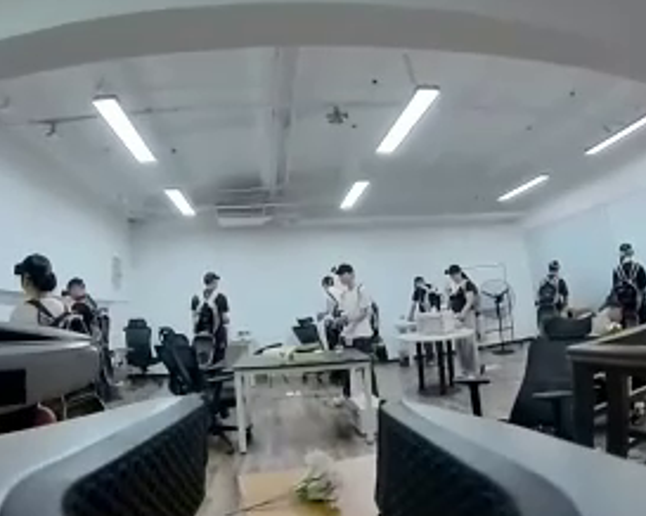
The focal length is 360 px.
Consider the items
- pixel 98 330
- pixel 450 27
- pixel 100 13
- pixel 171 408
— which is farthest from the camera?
pixel 98 330

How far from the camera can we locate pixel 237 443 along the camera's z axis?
10.732 feet

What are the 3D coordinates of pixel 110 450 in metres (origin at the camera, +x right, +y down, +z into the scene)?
(-0.041, 0.039, 0.059)

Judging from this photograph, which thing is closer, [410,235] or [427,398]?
[427,398]

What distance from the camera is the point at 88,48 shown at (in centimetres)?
103.0

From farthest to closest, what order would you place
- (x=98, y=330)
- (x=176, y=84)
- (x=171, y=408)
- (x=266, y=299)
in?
(x=266, y=299) → (x=98, y=330) → (x=176, y=84) → (x=171, y=408)

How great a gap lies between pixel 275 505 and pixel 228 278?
5.13 metres

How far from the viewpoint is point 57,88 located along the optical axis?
2.63 meters

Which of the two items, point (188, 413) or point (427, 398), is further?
point (427, 398)

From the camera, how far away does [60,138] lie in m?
3.44

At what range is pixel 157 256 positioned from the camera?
5.65 m

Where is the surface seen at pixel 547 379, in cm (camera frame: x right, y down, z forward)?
(132.1, 71.9, 190.0)

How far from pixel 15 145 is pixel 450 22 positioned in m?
4.32

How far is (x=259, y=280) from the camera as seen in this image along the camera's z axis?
18.799ft

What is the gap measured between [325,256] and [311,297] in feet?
2.27

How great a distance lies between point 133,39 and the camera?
41.16 inches

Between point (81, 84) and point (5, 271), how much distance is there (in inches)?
85.43

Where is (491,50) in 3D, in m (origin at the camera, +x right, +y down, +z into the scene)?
(0.738, -0.872, 1.333)

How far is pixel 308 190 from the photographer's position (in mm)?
5751

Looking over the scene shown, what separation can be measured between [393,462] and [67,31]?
1488mm

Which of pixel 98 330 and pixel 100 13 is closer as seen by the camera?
pixel 100 13

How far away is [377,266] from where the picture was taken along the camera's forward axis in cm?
583.7

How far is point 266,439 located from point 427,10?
3652mm
